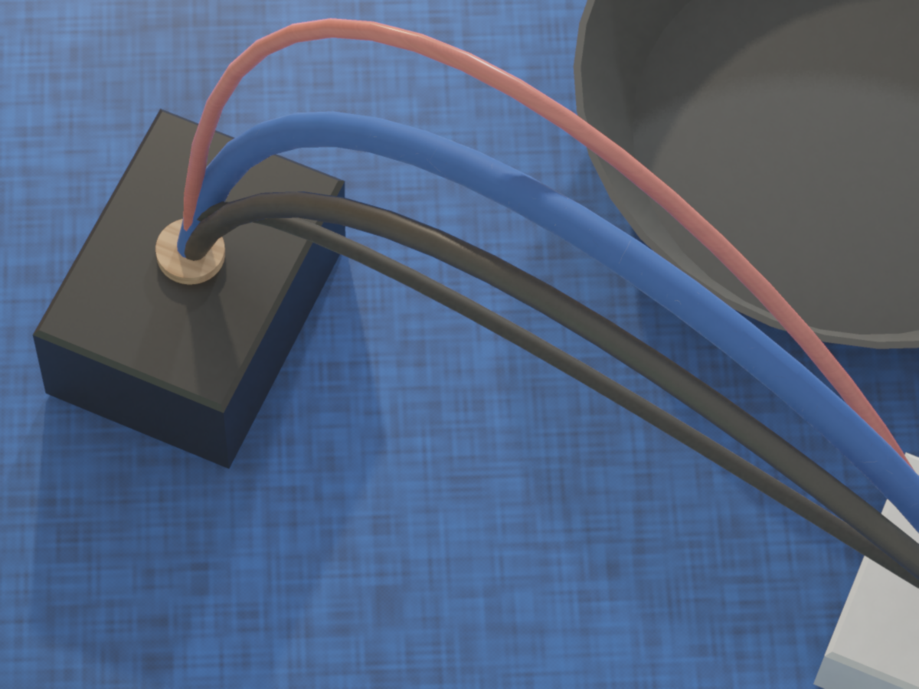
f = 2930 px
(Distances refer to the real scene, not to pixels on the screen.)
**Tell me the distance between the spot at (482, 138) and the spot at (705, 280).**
12.2 cm

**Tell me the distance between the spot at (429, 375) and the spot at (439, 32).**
16.1 cm

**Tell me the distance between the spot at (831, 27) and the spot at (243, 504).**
32.7 cm

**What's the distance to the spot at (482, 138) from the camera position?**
121.2 cm

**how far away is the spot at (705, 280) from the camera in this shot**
115.2 cm

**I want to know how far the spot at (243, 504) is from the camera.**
113.5 cm

